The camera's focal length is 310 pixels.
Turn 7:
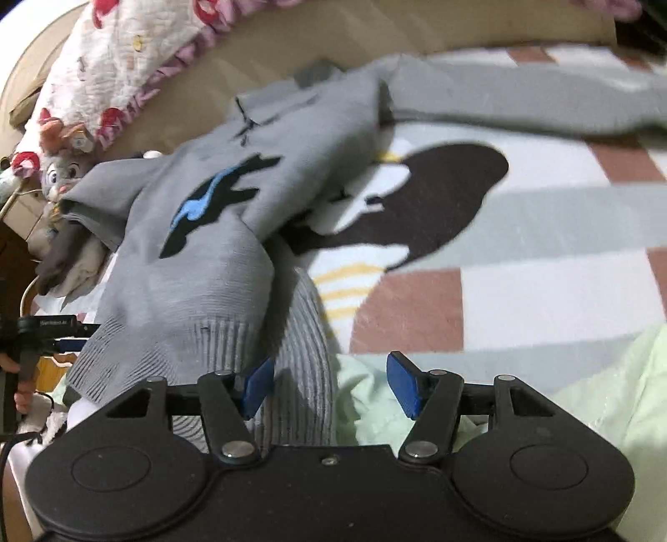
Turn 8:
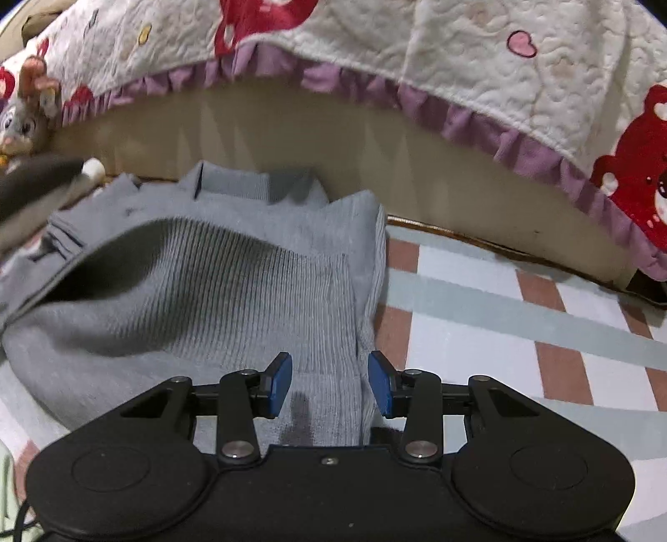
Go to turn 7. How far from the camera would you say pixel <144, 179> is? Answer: 55.4 centimeters
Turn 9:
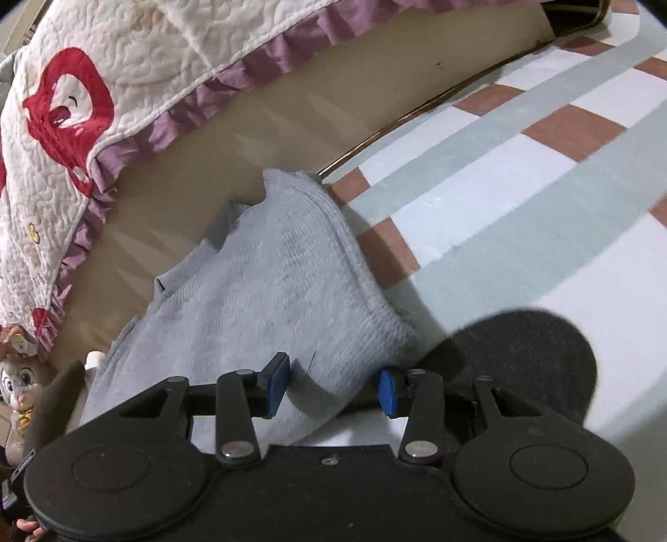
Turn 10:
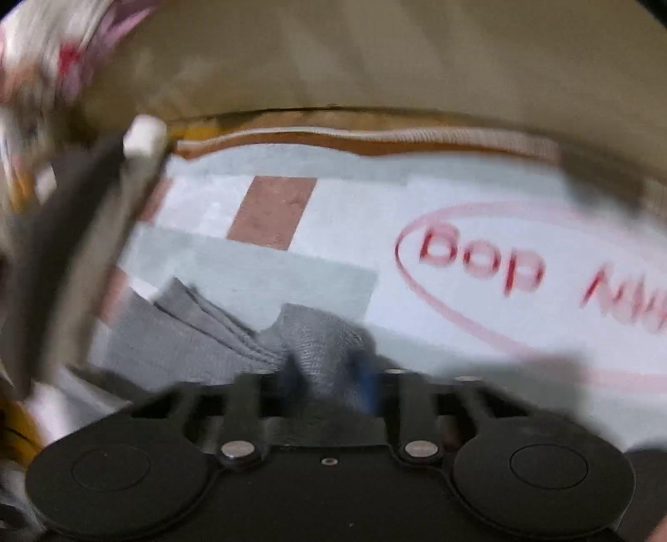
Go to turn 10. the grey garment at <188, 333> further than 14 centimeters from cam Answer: yes
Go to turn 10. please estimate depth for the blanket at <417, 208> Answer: 19.9 centimeters
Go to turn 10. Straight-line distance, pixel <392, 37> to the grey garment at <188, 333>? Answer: 26.1 centimeters
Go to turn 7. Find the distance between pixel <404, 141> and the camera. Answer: 26.2 centimeters
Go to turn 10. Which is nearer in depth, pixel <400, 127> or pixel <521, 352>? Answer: pixel <521, 352>
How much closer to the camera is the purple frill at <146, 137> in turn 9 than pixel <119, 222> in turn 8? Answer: 4.8 centimeters
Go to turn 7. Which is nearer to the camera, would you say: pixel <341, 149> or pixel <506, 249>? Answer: pixel <506, 249>
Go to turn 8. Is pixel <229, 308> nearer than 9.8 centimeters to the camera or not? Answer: no
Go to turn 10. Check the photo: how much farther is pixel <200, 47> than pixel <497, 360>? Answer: 8.3 centimeters
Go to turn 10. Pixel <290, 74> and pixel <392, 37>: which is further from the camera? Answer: pixel <290, 74>
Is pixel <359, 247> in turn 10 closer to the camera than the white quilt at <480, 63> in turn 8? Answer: yes
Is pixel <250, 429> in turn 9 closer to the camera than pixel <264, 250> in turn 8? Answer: yes
